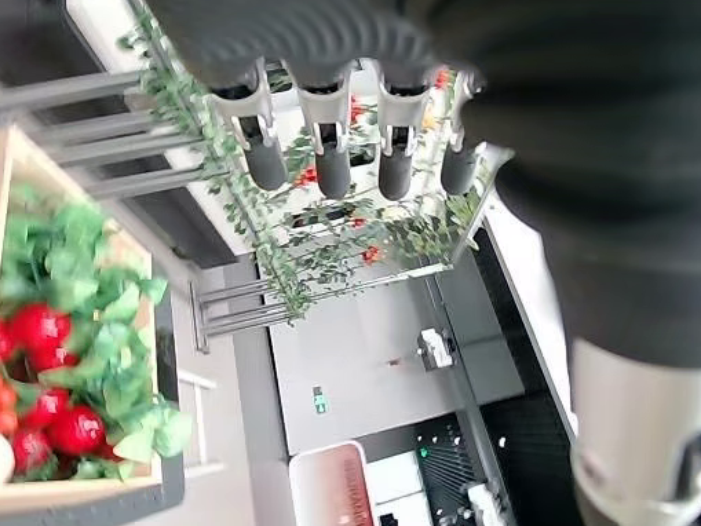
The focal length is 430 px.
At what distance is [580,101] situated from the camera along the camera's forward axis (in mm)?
64

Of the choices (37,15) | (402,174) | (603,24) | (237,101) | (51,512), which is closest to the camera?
(603,24)

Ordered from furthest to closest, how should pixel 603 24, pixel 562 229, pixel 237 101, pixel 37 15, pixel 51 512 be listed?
pixel 37 15 → pixel 51 512 → pixel 237 101 → pixel 562 229 → pixel 603 24

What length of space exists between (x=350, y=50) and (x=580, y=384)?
3.71 inches

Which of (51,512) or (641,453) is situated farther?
(51,512)

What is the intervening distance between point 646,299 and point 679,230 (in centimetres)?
1.8

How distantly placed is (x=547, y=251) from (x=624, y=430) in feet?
0.17

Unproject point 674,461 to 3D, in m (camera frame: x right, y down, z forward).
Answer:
(0.081, 0.050, 0.098)

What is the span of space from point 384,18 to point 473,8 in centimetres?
1.5

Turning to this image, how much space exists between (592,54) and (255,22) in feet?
0.17

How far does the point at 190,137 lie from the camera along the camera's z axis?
3.648 ft

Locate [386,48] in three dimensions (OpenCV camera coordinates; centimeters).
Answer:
(0.7, -3.8, 8.1)

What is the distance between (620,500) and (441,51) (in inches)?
5.09

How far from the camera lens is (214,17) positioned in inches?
3.10

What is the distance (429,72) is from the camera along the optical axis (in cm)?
12.3

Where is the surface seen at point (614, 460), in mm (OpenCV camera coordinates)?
(72, 54, 108)

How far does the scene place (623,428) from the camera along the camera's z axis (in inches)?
3.95

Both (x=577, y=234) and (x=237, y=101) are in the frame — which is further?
(x=237, y=101)

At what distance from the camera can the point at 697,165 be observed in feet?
0.20

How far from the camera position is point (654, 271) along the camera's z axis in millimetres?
75

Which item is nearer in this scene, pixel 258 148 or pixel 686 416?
pixel 686 416

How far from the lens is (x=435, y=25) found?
0.06 meters

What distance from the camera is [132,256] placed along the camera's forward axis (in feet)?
1.99
